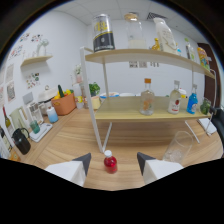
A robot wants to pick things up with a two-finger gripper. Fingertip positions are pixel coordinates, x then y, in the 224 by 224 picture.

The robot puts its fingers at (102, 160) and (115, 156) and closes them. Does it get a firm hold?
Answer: Yes

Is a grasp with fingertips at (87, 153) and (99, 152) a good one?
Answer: No

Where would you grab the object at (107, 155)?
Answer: [[102, 160], [116, 157]]

